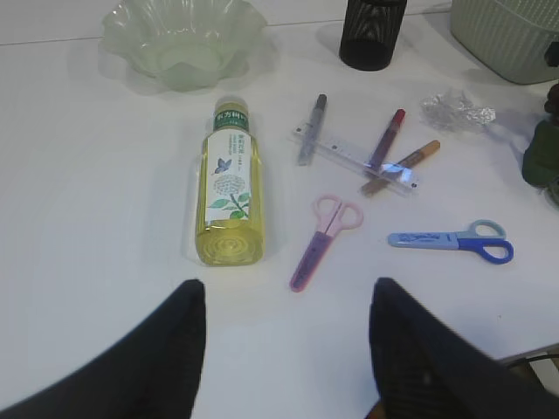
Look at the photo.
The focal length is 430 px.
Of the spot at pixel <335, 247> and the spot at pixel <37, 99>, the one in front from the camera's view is the spot at pixel <335, 247>.
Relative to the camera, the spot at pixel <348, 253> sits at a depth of 16.7 inches.
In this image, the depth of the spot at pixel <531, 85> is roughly 24.8 inches.
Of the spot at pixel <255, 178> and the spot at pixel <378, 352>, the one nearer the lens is the spot at pixel <378, 352>.
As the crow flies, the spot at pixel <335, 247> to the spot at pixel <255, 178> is 4.2 inches.
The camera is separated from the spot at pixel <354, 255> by 16.6 inches.
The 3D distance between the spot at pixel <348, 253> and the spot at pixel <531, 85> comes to 16.6 inches.
